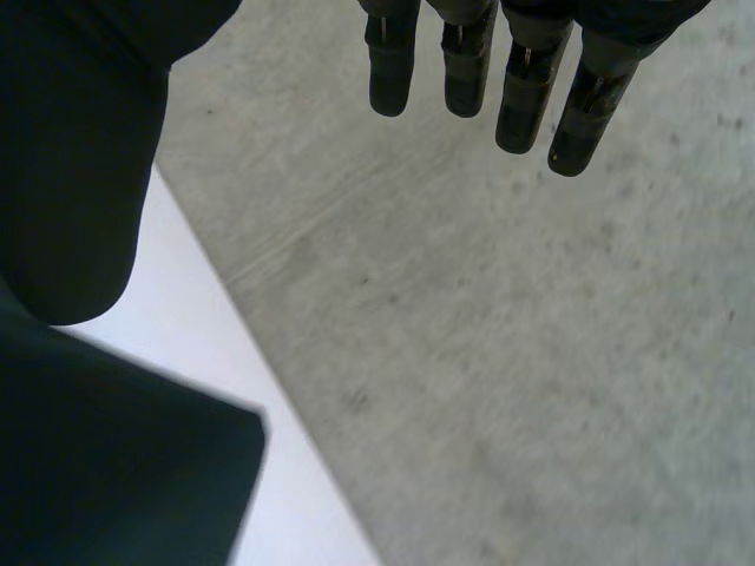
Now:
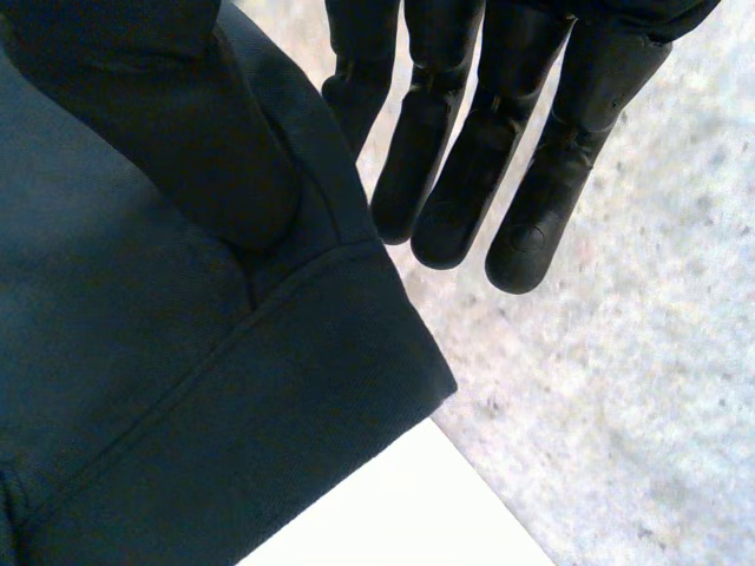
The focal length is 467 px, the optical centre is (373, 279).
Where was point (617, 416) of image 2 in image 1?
[486, 428]
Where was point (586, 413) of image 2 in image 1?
[457, 420]
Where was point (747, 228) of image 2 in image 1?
[638, 261]
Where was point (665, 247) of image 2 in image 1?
[566, 265]
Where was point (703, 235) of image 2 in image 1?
[600, 260]
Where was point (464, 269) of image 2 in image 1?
[362, 245]
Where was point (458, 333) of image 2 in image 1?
[340, 313]
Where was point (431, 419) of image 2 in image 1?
[289, 404]
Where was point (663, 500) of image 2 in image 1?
[512, 519]
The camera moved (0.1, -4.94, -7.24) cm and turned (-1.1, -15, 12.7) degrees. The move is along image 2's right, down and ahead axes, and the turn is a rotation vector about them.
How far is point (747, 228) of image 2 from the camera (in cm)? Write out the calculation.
Match in image 1: (638, 261)
Lens distortion: small
With the camera's turn undone = (638, 261) rotated by (1.1, 15, -12.7) degrees = (818, 161)
Parallax in x = 818 - 747 = 71 px
Pixels from centre = 818 - 373 = 445 px
Depth = (focal length · move right - pixels from centre · move ahead) / parallax = (467 · 0.1 - 445 · (-7.24)) / 71 = (46.7 - (-3221.8)) / 71 = 3268.5 / 71 = 46.0 cm
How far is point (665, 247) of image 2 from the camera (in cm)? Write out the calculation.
Match in image 1: (566, 265)
Lens distortion: small
With the camera's turn undone = (566, 265) rotated by (1.1, 15, -12.7) degrees = (719, 189)
Parallax in y = 189 - 247 = -58 px
Pixels from centre = 189 - 279 = -90 px
Depth = (focal length · move down - pixels from centre · move ahead) / parallax = (467 · (-4.94) - (-90) · (-7.24)) / (-58) = (-2306.98 - 651.6) / (-58) = -2958.58 / (-58) = 51.0 cm
